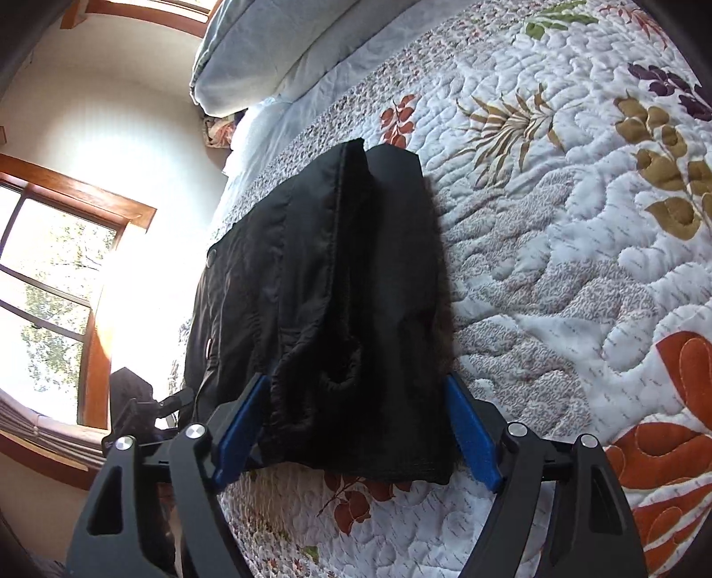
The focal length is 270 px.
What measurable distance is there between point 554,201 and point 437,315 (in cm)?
8.9

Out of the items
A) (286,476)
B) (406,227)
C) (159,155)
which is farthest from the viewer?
(159,155)

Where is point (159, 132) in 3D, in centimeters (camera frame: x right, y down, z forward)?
(-139.7, -121.9, 127.9)

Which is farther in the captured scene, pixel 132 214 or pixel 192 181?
pixel 192 181

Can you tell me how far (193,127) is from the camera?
1471 millimetres

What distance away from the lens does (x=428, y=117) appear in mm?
205

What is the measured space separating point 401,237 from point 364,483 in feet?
0.471

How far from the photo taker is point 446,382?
10.7 centimetres

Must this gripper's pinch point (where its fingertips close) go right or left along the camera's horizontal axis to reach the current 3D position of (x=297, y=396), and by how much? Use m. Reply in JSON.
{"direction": "left", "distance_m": 0.026}

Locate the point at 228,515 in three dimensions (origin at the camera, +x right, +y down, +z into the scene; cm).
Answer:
(-17.2, 28.8, 25.7)

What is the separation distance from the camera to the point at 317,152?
403 millimetres

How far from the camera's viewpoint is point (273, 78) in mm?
557

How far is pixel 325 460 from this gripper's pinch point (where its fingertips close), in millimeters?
52

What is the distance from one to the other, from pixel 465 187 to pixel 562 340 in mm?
113

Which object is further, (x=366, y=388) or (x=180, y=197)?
(x=180, y=197)

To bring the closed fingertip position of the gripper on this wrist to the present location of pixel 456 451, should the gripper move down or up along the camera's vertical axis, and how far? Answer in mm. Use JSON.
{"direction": "down", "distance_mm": 31}

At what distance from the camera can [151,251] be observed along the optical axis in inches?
48.46

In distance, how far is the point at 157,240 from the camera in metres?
1.261

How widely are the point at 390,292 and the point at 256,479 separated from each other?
0.251m

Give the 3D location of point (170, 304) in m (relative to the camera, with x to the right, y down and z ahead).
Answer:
(-1.028, 0.010, 1.262)

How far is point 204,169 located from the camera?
1525mm

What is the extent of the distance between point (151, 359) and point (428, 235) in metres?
1.528

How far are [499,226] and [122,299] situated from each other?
1635 millimetres

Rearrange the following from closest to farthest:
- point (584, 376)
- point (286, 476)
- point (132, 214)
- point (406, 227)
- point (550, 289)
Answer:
point (584, 376), point (550, 289), point (406, 227), point (286, 476), point (132, 214)

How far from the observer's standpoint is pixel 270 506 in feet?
0.660

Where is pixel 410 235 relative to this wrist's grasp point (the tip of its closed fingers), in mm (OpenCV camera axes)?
(27, -71, 6)
